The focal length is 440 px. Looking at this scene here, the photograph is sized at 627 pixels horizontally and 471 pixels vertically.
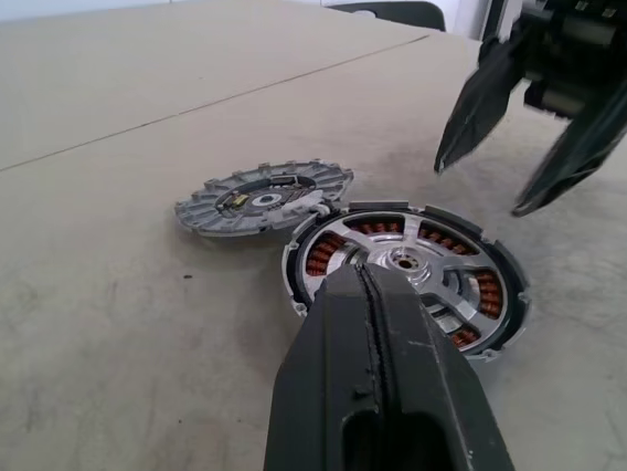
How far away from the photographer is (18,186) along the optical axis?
242 mm

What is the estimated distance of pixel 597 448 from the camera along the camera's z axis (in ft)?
0.418

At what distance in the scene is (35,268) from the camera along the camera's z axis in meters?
0.189

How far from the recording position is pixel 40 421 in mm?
133

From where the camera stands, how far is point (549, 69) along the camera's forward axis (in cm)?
18.7

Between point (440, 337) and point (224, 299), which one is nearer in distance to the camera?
point (440, 337)

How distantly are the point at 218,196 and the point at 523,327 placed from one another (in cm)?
14.9

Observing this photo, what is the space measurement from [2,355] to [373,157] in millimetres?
220

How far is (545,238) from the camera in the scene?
21.7 centimetres

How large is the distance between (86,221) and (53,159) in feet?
0.259

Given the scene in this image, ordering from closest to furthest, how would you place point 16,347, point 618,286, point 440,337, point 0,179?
point 440,337 < point 16,347 < point 618,286 < point 0,179

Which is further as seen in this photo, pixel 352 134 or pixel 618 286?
pixel 352 134

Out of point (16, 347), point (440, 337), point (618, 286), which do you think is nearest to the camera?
point (440, 337)

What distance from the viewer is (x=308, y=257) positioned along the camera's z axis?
17.0 cm

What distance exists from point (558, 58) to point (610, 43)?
22 millimetres

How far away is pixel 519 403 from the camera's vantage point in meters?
0.141

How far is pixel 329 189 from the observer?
0.215 meters

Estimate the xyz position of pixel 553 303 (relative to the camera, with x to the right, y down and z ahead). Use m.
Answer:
(0.101, 0.029, 0.180)

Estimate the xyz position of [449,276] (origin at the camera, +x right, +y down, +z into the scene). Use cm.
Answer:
(5.2, 1.6, 16.5)

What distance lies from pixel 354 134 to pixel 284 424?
0.902ft

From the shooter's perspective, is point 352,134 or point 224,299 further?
point 352,134

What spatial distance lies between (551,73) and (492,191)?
0.260ft

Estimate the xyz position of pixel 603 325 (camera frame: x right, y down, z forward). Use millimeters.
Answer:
(116, 36, 170)
